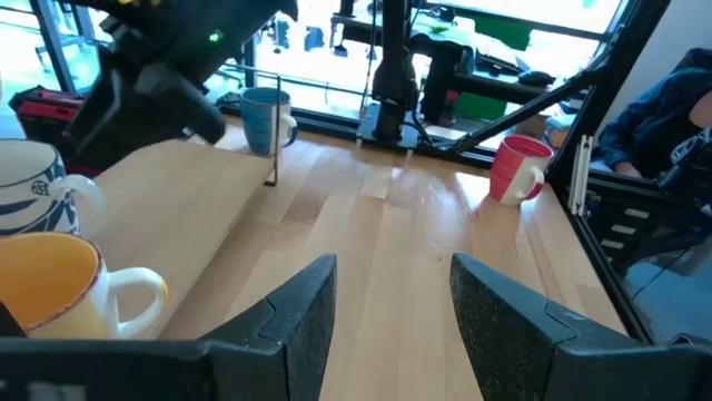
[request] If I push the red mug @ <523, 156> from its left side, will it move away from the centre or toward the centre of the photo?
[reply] away from the centre
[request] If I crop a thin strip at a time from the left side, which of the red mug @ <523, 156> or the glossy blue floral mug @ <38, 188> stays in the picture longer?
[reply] the red mug
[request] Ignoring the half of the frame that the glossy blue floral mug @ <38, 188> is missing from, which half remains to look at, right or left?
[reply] left
